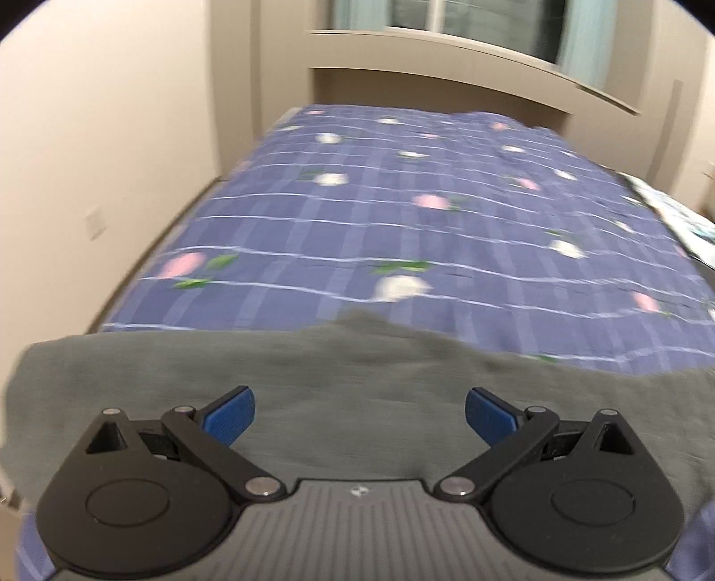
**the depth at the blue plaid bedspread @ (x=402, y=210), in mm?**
I'd estimate 443 mm.

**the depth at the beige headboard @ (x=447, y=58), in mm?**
I'd estimate 1190 mm.

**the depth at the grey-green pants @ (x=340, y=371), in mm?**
I'd estimate 222 mm.

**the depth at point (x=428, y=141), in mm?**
I'd estimate 721 mm.

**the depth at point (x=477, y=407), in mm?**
I'd estimate 126 mm.

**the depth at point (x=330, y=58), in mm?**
I'd estimate 1234 mm.

